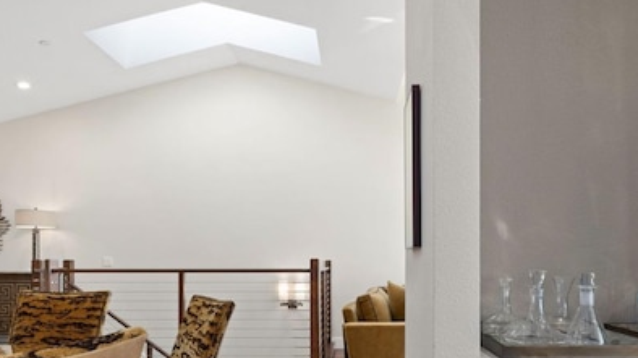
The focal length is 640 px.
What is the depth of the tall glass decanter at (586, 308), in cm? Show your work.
Edge pixels: (581, 273), (592, 345)
Real size ≈ 23.2 cm
Size in the image = √((592 − 581)² + (345 − 273)²) = 73 px
Depth = focal length × real size / size in the image = 640 × 23.2 / 73 = 203.4 cm
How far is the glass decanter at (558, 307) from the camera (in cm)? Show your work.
Edge pixels: (563, 275), (558, 331)
Real size ≈ 20.7 cm
Size in the image = √((563 − 558)² + (331 − 275)²) = 56 px
Depth = focal length × real size / size in the image = 640 × 20.7 / 56 = 236.6 cm
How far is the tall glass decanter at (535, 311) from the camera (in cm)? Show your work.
Edge pixels: (533, 270), (533, 342)
Real size ≈ 24.2 cm
Size in the image = 342 − 270 = 72 px
Depth = focal length × real size / size in the image = 640 × 24.2 / 72 = 215.1 cm
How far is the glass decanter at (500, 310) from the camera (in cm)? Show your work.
Edge pixels: (511, 278), (491, 335)
Real size ≈ 21.5 cm
Size in the image = √((511 − 491)² + (335 − 278)²) = 60 px
Depth = focal length × real size / size in the image = 640 × 21.5 / 60 = 229.3 cm
